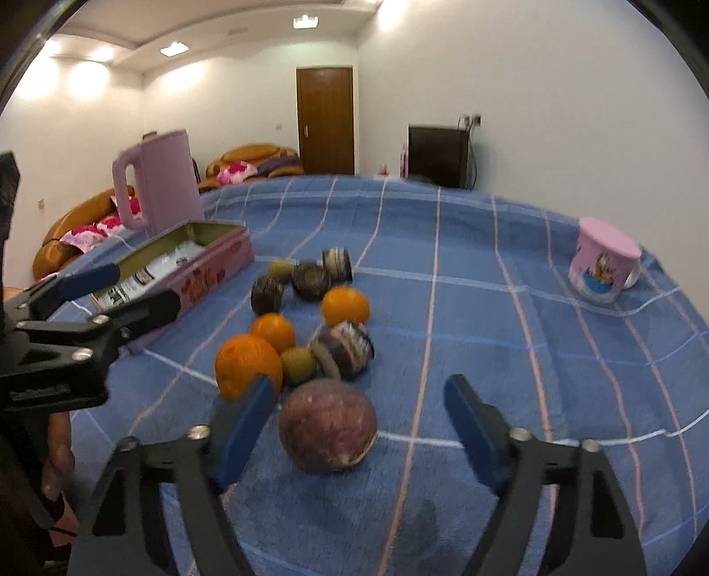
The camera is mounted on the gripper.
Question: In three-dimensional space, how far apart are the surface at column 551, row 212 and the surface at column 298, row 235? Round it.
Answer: The distance is about 41 cm.

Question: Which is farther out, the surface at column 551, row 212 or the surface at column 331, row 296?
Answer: That's the surface at column 551, row 212.

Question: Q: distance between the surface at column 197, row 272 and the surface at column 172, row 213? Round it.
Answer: Close to 29 cm.

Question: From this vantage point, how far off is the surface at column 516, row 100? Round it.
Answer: About 90 cm.

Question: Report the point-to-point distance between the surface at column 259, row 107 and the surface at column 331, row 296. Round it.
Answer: It comes to 447 cm.

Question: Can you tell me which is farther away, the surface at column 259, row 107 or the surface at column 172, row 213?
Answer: The more distant is the surface at column 259, row 107.

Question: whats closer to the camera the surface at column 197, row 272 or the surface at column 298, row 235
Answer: The surface at column 197, row 272, I think.

